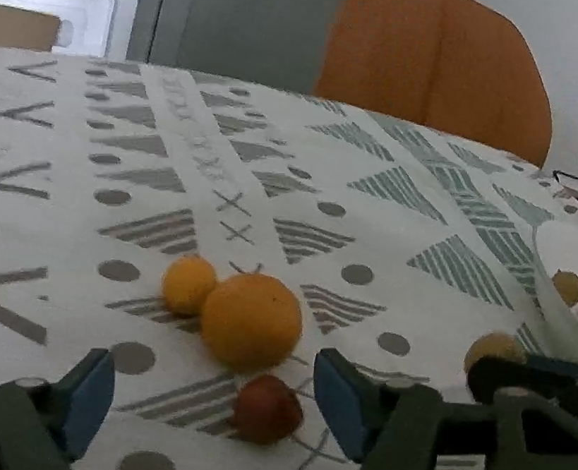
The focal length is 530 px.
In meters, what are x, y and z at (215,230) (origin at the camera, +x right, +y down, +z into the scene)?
(-0.037, -0.002, 0.261)

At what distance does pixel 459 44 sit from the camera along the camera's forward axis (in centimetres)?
81.5

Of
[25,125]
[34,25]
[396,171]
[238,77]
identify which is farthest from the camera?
[238,77]

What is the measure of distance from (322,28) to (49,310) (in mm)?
1653

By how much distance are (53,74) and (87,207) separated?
187mm

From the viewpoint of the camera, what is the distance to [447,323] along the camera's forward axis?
0.891 feet

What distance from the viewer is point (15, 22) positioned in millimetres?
1315

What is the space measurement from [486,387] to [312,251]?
12.6cm

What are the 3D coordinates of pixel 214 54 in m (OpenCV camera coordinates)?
(-0.229, -0.582, 1.612)

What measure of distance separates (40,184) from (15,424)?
197mm

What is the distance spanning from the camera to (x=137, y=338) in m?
0.194

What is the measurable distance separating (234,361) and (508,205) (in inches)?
13.82

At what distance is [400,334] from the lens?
0.253 m

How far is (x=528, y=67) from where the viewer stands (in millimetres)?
830

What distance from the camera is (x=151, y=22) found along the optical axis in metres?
1.495

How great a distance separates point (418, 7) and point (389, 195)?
1.742 feet

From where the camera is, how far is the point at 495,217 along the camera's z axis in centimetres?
41.3

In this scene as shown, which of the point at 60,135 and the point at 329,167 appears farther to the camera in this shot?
the point at 329,167

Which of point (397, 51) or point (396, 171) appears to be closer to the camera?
point (396, 171)

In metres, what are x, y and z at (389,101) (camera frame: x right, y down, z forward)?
(0.155, -0.199, 0.766)

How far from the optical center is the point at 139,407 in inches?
6.67

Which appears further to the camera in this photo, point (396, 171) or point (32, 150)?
point (396, 171)

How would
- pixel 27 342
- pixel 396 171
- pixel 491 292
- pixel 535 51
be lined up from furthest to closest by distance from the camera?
pixel 535 51, pixel 396 171, pixel 491 292, pixel 27 342
